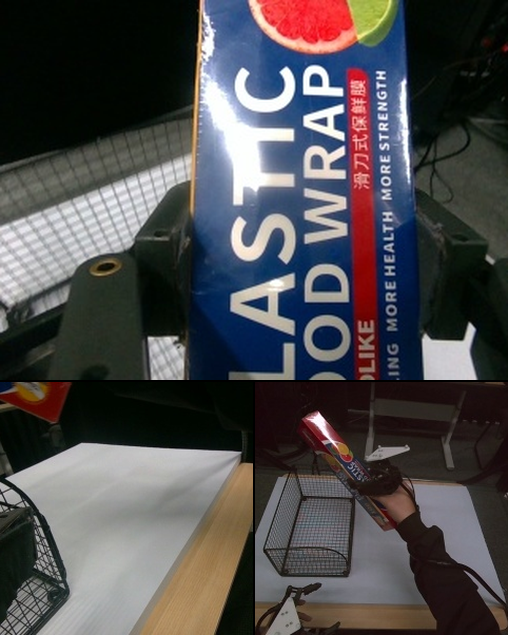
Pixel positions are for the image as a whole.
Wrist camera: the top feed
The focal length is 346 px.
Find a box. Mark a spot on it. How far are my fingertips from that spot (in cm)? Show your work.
Where the fingertips would meet: at (285, 210), depth ≈ 11.2 cm
Box: at (304, 197), depth ≈ 7.3 cm
Forward = object depth - fingertip depth = 7.3 - 11.2 = -3.9 cm
Right of the fingertips ≈ 0.1 cm
Down from the fingertips ≈ -0.5 cm
Total distance = √(forward² + right² + down²) = √((-3.9)² + 0.1² + (-0.5)²) = 3.9 cm
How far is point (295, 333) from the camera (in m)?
0.070
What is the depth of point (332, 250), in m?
0.071
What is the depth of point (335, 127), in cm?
7.6
